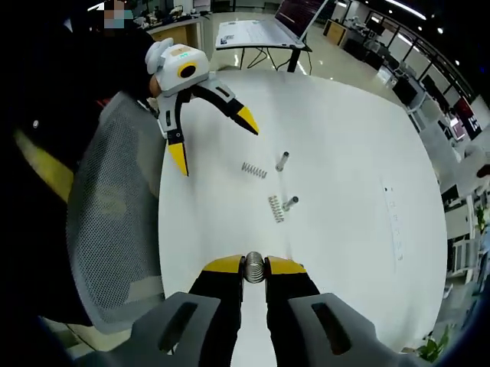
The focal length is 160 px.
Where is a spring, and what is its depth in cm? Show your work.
Position in the image: (274, 202)
Edge pixels: (272, 196), (281, 221)
Size in the image = √((281 − 272)² + (221 − 196)²) = 27 px
Actual size ≈ 5.3 cm
Depth = focal length × actual size / size in the image = 160 × 5.3 / 27 = 31.4 cm
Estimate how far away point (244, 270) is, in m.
0.109
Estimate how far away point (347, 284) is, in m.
0.263
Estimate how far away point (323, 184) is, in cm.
33.8
